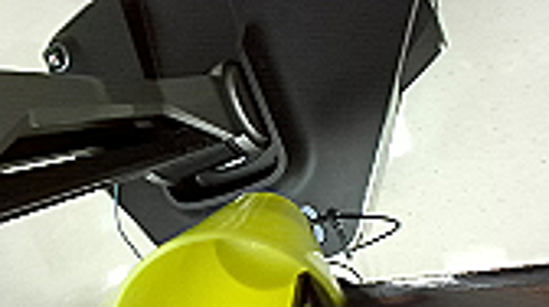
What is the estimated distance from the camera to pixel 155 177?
0.418 meters

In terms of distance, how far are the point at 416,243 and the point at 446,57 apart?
1.384 ft

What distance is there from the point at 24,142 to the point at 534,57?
778mm

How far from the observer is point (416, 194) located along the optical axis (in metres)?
0.676

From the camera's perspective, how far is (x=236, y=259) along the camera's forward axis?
0.548ft

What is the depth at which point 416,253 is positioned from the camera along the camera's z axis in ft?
2.300

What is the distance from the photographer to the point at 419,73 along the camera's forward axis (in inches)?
17.33

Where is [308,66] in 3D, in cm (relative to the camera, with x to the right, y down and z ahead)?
(4.6, -11.5, 39.0)

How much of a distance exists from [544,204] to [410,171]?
26.2cm

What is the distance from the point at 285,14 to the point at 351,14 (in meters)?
0.087

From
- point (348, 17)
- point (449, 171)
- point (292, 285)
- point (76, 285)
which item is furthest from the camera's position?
point (76, 285)

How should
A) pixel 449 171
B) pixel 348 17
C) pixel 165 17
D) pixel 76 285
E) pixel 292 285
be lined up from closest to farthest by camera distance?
pixel 292 285 → pixel 348 17 → pixel 165 17 → pixel 449 171 → pixel 76 285

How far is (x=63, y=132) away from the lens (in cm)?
21.1

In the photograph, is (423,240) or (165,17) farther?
(423,240)

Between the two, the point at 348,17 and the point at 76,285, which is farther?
the point at 76,285

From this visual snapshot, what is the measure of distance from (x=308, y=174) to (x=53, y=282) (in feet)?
4.141

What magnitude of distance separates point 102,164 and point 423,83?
2.068 ft

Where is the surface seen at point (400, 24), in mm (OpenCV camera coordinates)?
(150, -153, 349)

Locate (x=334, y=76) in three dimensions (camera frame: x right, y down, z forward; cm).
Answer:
(7.8, -9.9, 38.0)

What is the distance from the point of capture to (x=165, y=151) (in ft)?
0.836

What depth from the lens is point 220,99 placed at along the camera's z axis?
331mm

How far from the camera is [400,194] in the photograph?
68.6 cm
